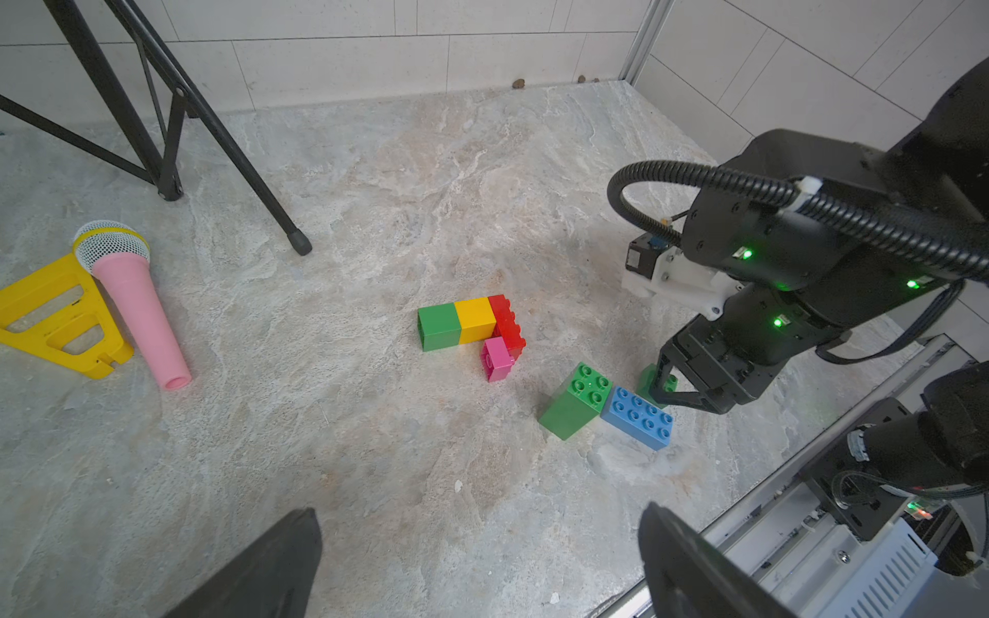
(1) Which way would a fan aimed from the pink brick at (x=496, y=359) at the pink microphone push the air, left or right as seen by the camera?
Solution: left
(2) Loading items starting from the right side of the image, is the pink brick at (x=496, y=359) loaded before or after the pink microphone?
Solution: before
